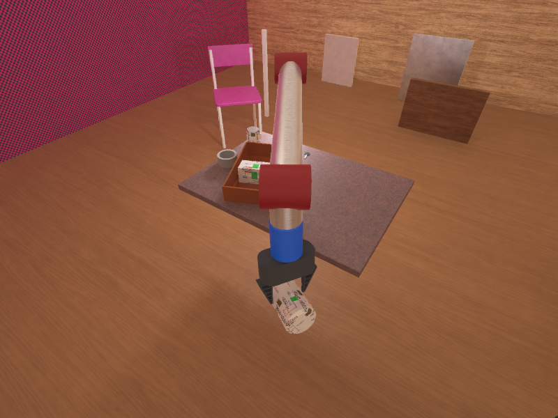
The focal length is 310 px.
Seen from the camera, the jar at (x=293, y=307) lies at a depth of 0.62 m.
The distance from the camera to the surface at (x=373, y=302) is 1.78 m.
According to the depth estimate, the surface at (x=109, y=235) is 2.20 m from the camera.
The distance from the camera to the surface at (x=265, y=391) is 1.43 m.
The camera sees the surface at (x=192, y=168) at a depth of 2.83 m.
